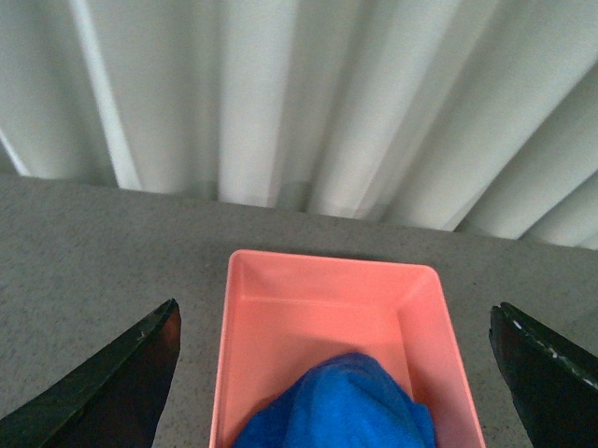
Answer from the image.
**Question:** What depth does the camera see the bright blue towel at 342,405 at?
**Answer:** 334 mm

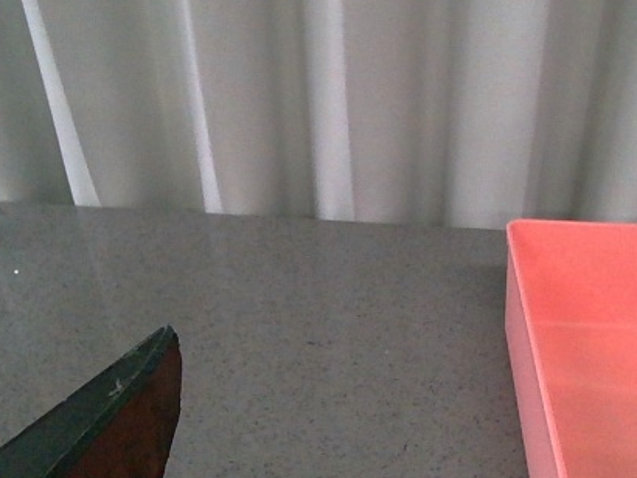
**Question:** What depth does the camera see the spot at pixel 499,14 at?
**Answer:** 571 mm

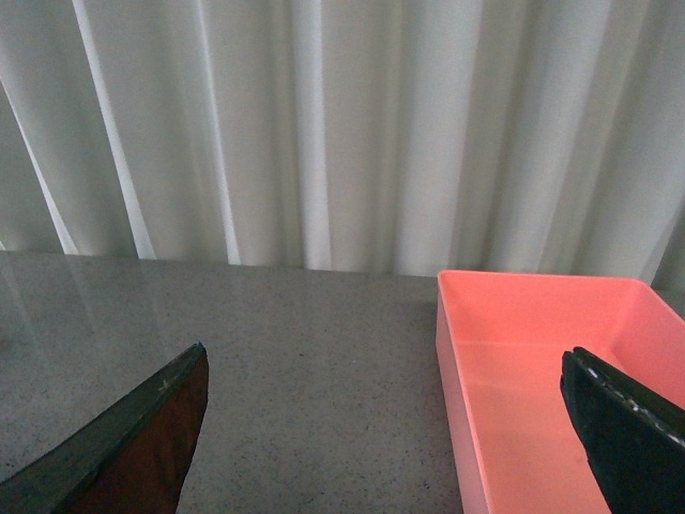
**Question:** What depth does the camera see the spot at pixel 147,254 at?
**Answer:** 752 mm

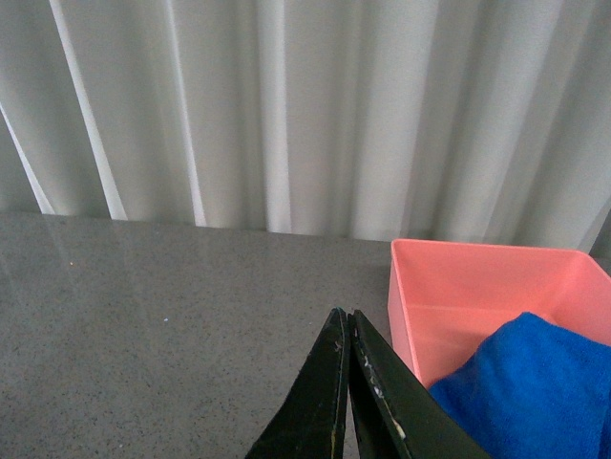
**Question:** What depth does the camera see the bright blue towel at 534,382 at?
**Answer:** 326 mm

